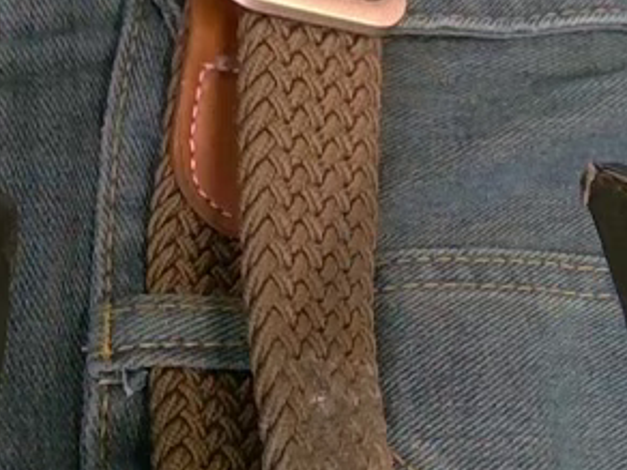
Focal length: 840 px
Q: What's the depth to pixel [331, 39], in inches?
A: 4.8 in
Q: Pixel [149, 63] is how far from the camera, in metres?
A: 0.132 m
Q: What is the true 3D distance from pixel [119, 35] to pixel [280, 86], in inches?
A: 1.3 in
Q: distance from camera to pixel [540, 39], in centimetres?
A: 15.7 cm
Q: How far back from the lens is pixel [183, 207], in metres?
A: 0.122 m
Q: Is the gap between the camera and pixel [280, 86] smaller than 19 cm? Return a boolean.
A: true
